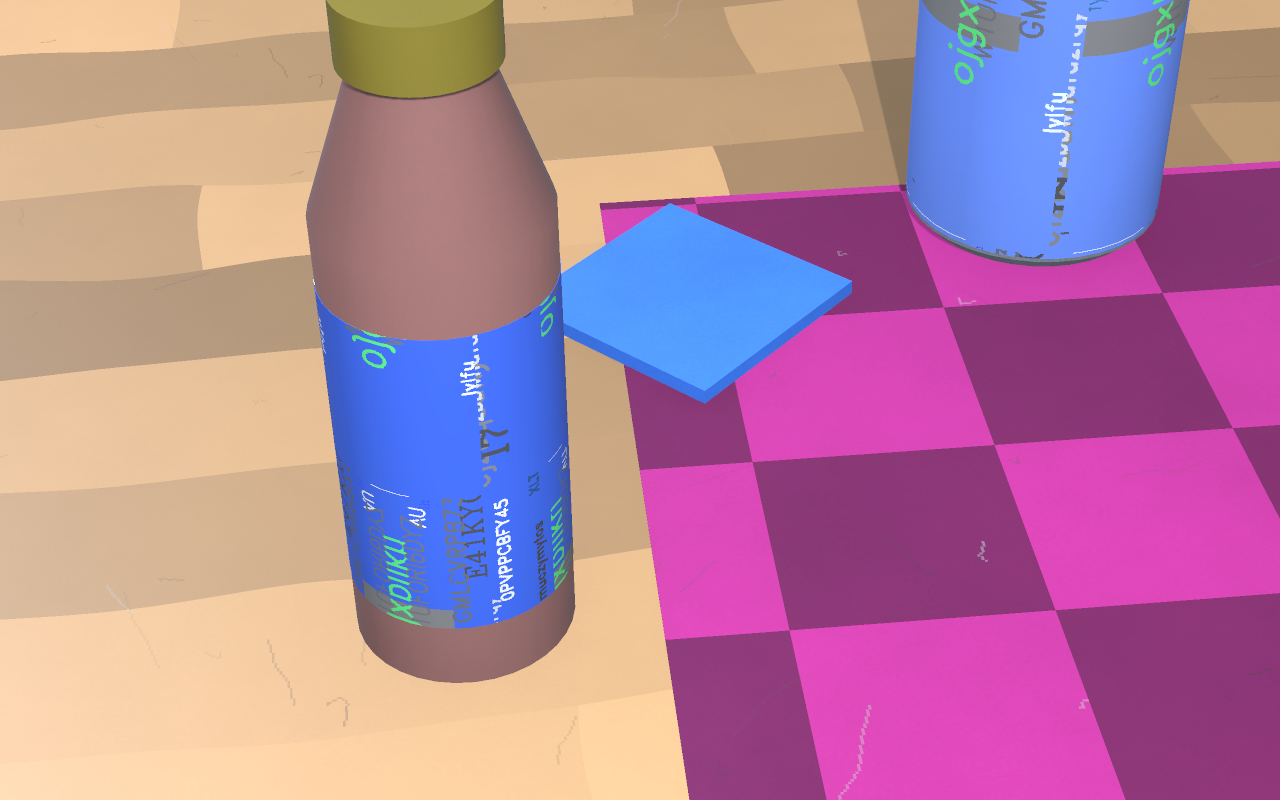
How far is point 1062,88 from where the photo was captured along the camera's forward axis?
20.04 inches

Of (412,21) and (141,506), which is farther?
(141,506)

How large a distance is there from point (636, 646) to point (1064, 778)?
9.0 cm

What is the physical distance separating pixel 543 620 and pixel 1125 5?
0.668 ft

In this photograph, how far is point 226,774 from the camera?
16.08 inches

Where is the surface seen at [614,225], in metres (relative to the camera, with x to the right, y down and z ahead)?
(-0.007, -0.046, 0.563)

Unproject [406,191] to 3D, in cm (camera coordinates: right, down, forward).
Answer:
(-4.0, -3.6, 36.4)

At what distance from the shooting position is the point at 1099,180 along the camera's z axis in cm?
52.6

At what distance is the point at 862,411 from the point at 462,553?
127 mm

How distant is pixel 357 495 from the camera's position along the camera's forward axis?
16.07 inches

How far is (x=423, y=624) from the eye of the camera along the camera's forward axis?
0.419 meters

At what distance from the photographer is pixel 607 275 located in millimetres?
537

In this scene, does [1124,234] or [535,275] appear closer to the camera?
[535,275]

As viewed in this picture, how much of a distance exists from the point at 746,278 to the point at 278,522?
13.9 cm

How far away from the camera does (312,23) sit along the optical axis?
660mm

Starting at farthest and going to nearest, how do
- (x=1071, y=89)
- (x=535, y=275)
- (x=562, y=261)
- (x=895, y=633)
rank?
(x=562, y=261)
(x=1071, y=89)
(x=895, y=633)
(x=535, y=275)

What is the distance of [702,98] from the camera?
618 mm
